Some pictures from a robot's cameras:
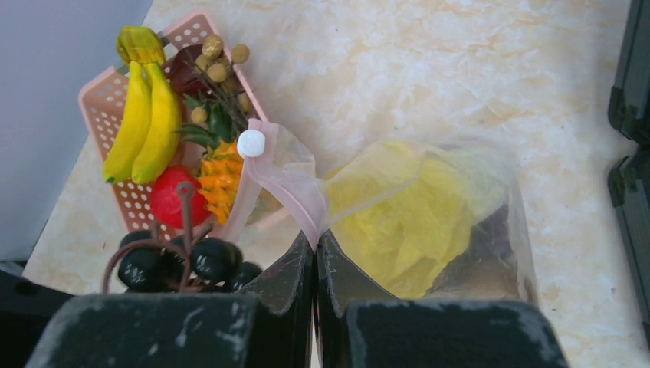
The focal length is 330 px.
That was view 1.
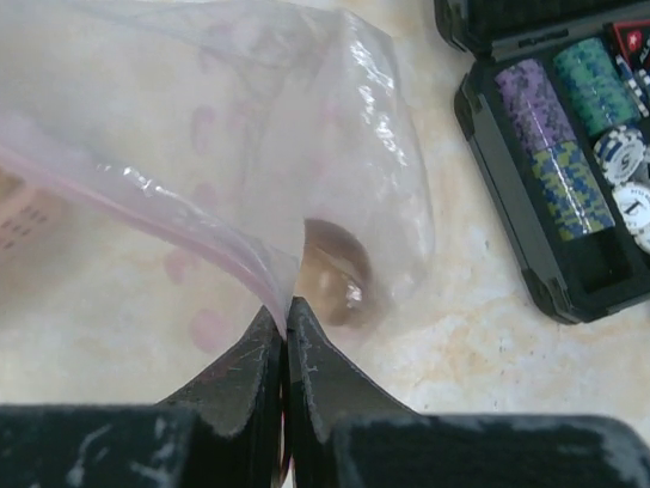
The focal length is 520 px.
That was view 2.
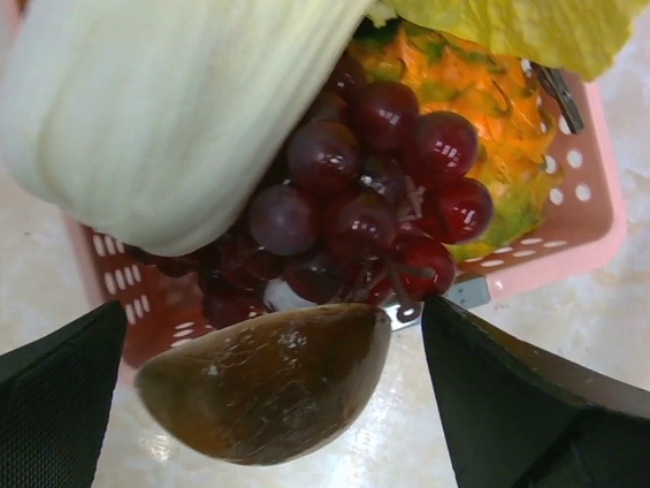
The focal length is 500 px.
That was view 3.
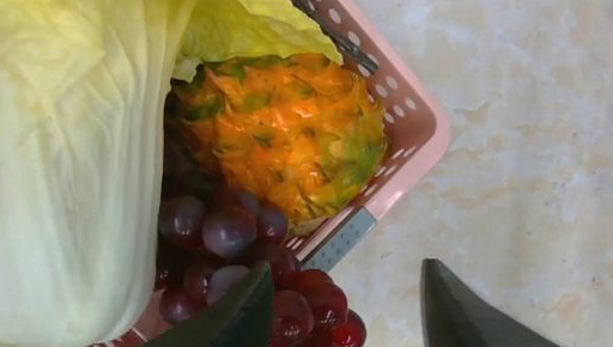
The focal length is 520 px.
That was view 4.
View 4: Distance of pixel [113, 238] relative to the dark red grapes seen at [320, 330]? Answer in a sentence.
Between the dark red grapes seen at [320, 330] and pixel [113, 238], the distance is 8.0 centimetres.

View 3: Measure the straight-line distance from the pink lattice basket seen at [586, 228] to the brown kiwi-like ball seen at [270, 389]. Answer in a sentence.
The 3D distance between the pink lattice basket seen at [586, 228] and the brown kiwi-like ball seen at [270, 389] comes to 16.0 centimetres.

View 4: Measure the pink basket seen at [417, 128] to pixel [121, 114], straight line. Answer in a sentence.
As the crow flies, the pink basket seen at [417, 128] to pixel [121, 114] is 16.0 centimetres.

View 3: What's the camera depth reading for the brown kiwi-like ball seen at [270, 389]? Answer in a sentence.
The z-distance from the camera to the brown kiwi-like ball seen at [270, 389] is 12.3 centimetres.

